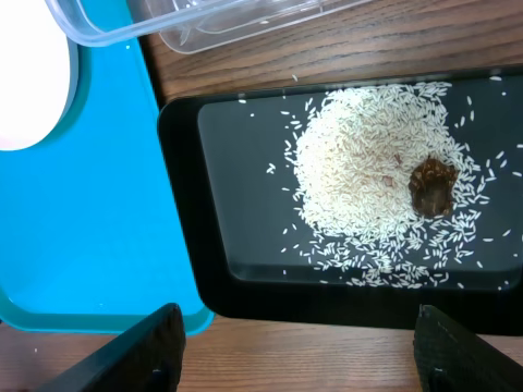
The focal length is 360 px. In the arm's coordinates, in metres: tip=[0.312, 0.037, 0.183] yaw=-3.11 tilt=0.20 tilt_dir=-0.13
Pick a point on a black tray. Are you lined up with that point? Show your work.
Black tray: at (258, 282)
Spot straight below the gripper: (348, 147)
Gap right in the image ≈ -0.074 m
Gap up in the image ≈ -0.135 m
Image right, in the arm's axes = (cos(yaw), sin(yaw)) = (cos(-3.11), sin(-3.11)) = (-1.000, -0.032)
Image up, in the arm's axes = (-sin(yaw), cos(yaw)) = (0.032, -1.000)
Move = gap right × image right + gap up × image up = -0.074 × (-1.000, -0.032) + (-0.135) × (0.032, -1.000) = (0.070, 0.137) m
Target = tip + move = (0.312, 0.037) + (0.070, 0.137) = (0.382, 0.174) m
Length of the move = √(0.070² + 0.137²) = 0.154 m
Lined up (within 0.02 m)? 0.154 ≥ 0.02, so no
